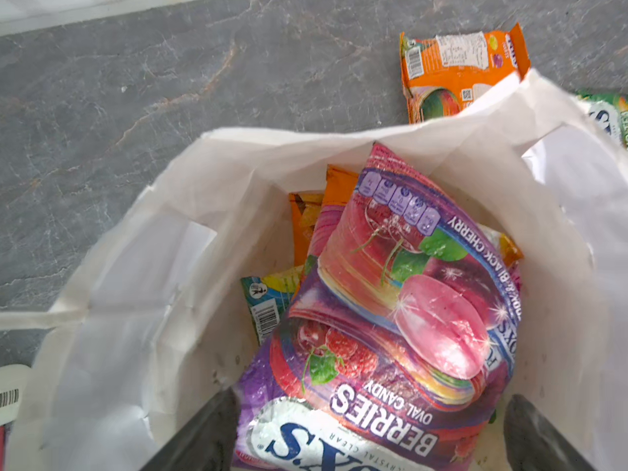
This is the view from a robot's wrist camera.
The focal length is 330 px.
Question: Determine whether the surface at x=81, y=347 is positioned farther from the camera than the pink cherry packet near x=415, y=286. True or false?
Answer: False.

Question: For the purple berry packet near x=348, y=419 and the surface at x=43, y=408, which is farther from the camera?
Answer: purple berry packet near x=348, y=419

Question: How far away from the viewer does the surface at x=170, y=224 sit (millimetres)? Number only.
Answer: 138

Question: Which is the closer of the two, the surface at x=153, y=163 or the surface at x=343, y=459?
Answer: surface at x=343, y=459

